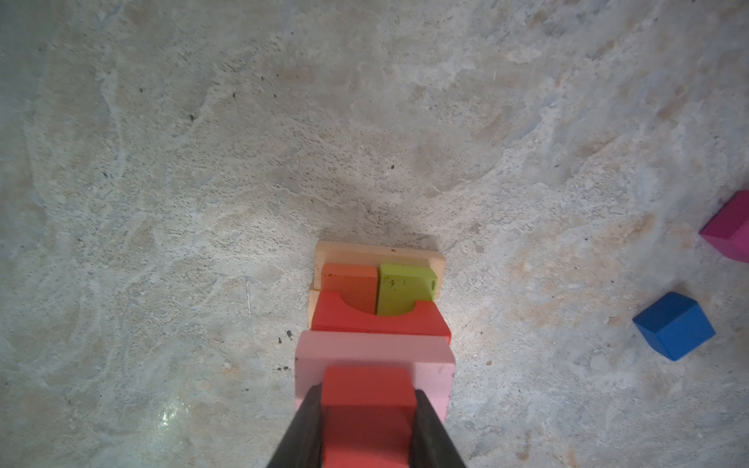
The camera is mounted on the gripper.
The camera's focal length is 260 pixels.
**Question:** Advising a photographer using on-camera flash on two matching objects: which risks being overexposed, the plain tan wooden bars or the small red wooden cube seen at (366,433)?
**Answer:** the small red wooden cube

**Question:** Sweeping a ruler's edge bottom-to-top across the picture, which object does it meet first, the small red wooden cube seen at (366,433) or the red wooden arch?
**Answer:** the small red wooden cube

